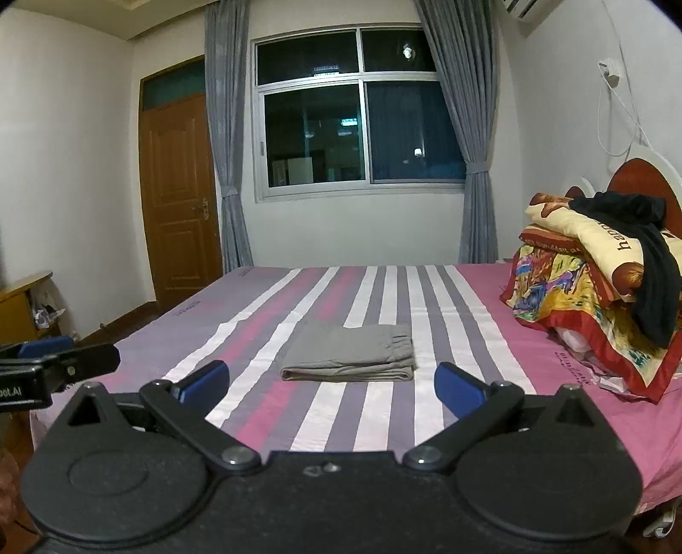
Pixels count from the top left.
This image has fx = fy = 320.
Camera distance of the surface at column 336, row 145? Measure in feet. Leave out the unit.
7

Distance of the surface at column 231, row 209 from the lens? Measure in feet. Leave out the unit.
7

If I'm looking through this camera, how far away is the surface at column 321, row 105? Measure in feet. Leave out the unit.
7

